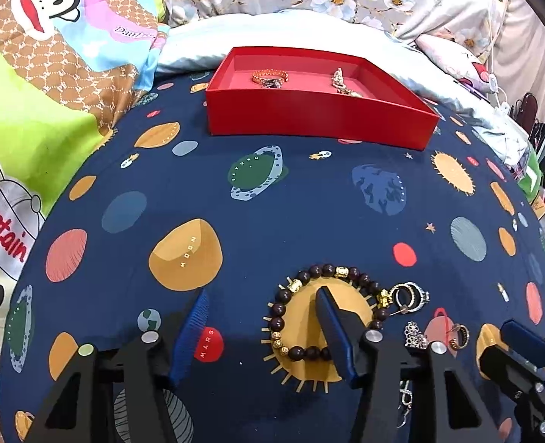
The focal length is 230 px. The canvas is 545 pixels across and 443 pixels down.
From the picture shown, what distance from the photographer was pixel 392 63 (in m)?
0.417

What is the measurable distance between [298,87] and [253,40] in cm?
22.8

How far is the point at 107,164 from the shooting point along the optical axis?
18.9cm

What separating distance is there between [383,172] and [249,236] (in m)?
0.127

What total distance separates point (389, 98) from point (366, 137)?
0.137m

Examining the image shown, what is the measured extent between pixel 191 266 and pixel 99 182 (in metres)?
0.137

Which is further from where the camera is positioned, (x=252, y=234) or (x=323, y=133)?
(x=323, y=133)

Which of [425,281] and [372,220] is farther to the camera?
[372,220]

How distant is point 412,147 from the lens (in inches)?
8.73

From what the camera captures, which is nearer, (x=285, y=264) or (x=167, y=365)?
(x=167, y=365)

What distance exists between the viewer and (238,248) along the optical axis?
139 mm

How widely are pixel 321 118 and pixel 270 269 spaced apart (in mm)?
148

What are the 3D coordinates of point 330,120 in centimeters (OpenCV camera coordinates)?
(5.6, -9.6, 20.1)

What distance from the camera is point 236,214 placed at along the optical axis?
6.09 inches

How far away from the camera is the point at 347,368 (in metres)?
0.064

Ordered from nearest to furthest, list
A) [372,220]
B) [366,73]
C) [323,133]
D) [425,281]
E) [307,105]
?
[425,281], [372,220], [307,105], [323,133], [366,73]

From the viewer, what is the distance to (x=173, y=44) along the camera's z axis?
1.275 feet

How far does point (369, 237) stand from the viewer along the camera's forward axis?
0.150 m

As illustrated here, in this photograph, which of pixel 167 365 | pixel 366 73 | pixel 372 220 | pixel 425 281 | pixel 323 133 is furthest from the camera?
pixel 366 73

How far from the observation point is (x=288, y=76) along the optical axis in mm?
336

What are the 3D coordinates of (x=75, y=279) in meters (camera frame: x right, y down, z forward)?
(-0.135, 0.039, 0.115)

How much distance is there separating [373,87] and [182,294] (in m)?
0.398

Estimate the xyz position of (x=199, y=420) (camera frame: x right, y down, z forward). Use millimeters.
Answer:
(-34, 97, 79)
